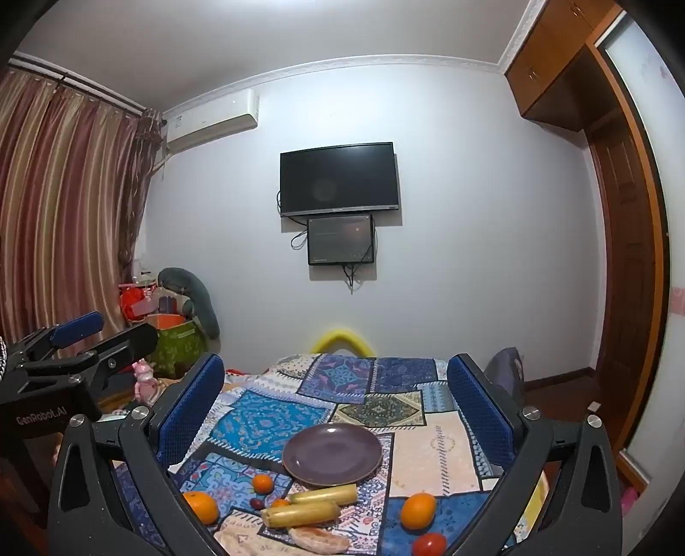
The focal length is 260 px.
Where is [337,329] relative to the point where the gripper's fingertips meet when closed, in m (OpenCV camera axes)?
(0.015, 0.253, 1.523)

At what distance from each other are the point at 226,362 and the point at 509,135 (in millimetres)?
2645

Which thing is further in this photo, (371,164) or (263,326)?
(263,326)

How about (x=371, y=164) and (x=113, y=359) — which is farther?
(x=371, y=164)

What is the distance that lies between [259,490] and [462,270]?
1533 mm

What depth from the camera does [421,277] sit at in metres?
1.542

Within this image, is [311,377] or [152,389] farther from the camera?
[152,389]

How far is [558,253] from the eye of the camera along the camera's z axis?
1355mm

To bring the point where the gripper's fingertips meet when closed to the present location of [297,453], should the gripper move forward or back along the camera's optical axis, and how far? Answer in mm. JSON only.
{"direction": "forward", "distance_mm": 322}

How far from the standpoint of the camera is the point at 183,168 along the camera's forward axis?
177.7 cm

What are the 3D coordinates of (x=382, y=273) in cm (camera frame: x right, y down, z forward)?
(28.9, -5.8, 158.2)

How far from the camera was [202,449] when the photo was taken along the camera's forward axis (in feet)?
1.432

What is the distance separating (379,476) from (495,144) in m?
1.919

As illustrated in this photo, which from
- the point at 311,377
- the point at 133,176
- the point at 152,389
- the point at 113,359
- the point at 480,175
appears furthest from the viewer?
the point at 133,176

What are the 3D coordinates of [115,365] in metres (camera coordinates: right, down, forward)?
(-0.109, 0.041, 0.093)

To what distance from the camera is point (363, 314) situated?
1.620 metres

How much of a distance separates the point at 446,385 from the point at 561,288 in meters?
1.468

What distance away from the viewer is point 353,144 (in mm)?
1486

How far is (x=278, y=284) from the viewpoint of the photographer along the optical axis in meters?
1.697

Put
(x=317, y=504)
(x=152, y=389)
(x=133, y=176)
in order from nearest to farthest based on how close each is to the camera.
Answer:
(x=317, y=504), (x=152, y=389), (x=133, y=176)

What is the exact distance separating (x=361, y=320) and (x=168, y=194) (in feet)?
6.078

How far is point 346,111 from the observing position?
1532 mm

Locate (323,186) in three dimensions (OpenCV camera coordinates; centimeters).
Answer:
(-7.0, -58.7, 153.4)

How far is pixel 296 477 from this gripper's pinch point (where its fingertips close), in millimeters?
397

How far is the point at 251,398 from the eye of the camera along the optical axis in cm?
68.3

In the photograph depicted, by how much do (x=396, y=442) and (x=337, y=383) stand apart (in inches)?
13.08

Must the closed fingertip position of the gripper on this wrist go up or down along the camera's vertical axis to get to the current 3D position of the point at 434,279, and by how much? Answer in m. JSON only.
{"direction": "up", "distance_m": 0.063}
